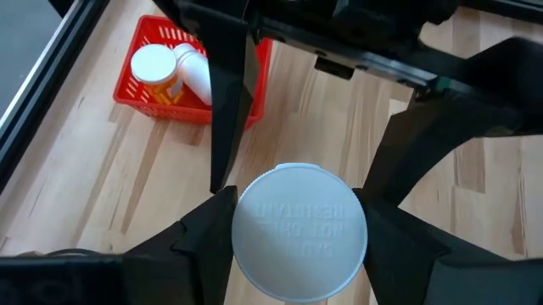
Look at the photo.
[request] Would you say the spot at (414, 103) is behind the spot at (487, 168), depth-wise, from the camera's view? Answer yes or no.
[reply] no
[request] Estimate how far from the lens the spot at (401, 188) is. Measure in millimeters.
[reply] 117 mm
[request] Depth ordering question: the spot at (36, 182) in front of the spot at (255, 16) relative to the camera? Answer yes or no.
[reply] no
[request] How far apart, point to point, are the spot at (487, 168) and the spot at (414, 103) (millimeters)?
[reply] 301 mm
